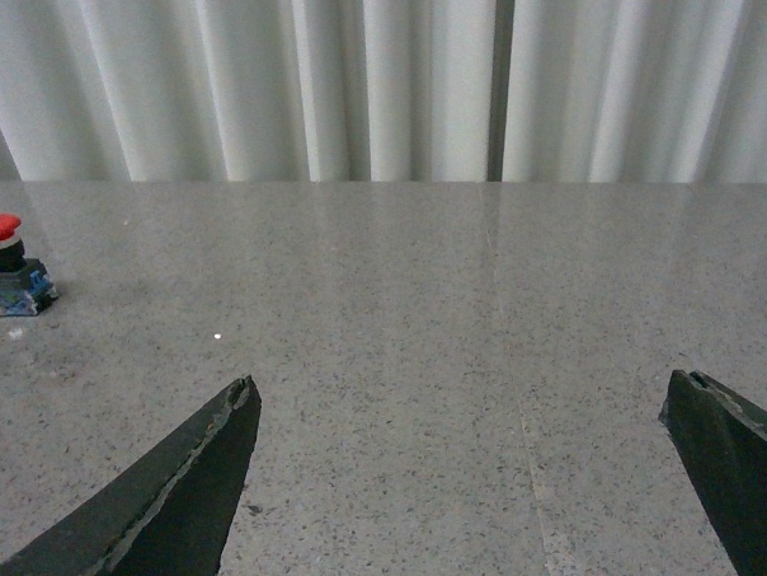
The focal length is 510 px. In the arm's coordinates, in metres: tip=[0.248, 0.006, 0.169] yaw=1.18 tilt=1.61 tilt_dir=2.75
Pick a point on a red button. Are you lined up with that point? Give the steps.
Red button: at (9, 223)
Going straight down, the gripper lands: below the image
Error right in the image ≈ -0.313 m
Error up in the image ≈ 0.273 m
Image right, in the arm's axes = (cos(yaw), sin(yaw)) = (cos(1.18), sin(1.18)) = (0.381, 0.925)
Image up, in the arm's axes = (-sin(yaw), cos(yaw)) = (-0.925, 0.381)
Move = error right × image right + error up × image up = -0.313 × (0.381, 0.925) + 0.273 × (-0.925, 0.381) = (-0.372, -0.186) m
New position = tip + move = (0.248, 0.006) + (-0.372, -0.186) = (-0.124, -0.180) m
Distance to move = √((-0.372)² + (-0.186)²) = 0.416 m
Lined up (within 0.02 m)? 0.416 ≥ 0.02, so no
